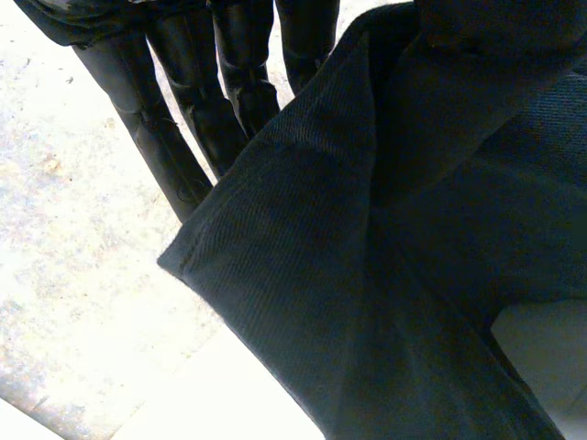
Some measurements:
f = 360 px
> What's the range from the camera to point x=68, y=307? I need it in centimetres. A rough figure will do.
I'd say 61 cm.
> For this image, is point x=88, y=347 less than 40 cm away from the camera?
Nope
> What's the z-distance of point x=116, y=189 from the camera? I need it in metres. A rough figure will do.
0.62 m or so.
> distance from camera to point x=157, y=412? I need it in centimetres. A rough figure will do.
About 62 cm.
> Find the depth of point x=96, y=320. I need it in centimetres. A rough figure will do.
That's 63 cm.
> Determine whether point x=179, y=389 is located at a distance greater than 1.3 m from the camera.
Nope
